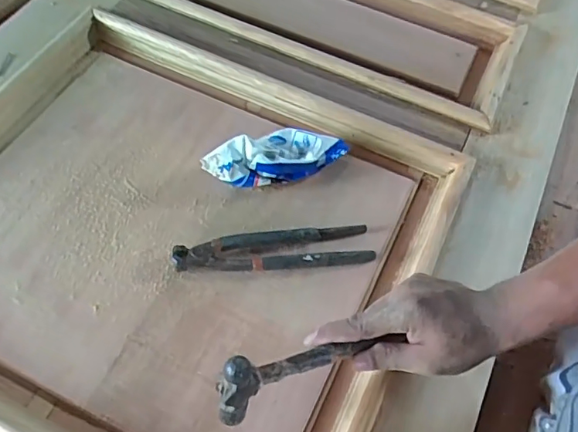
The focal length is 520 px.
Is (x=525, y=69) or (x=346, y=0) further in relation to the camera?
(x=346, y=0)

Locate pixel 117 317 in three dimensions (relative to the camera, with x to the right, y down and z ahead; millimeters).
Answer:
(-178, 106, 544)

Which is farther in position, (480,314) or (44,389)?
(44,389)

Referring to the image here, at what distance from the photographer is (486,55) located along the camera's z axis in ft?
2.618

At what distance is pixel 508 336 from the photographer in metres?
0.444

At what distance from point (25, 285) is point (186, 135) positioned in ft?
0.835

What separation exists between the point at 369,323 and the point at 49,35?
642 mm

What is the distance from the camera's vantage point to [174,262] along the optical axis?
0.565 meters

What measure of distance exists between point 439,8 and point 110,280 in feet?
2.073

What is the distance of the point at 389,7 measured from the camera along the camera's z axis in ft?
2.715

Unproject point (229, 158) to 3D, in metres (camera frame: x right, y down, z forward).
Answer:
(-0.069, -0.066, 0.599)

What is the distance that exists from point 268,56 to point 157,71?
16.4 centimetres

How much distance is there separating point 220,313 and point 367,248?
0.602 feet

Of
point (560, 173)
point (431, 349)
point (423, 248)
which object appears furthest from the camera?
point (560, 173)

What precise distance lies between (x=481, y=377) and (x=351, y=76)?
424 mm

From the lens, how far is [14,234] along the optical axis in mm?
588

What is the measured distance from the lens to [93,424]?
1.630ft

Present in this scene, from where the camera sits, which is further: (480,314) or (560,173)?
(560,173)

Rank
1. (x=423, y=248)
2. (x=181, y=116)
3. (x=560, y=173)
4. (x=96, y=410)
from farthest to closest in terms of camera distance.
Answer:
(x=560, y=173)
(x=181, y=116)
(x=423, y=248)
(x=96, y=410)

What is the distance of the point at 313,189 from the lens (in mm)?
649

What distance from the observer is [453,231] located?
60.7 cm

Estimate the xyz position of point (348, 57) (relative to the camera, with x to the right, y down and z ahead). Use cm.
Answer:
(8.7, -23.1, 76.2)

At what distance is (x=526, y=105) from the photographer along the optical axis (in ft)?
2.364
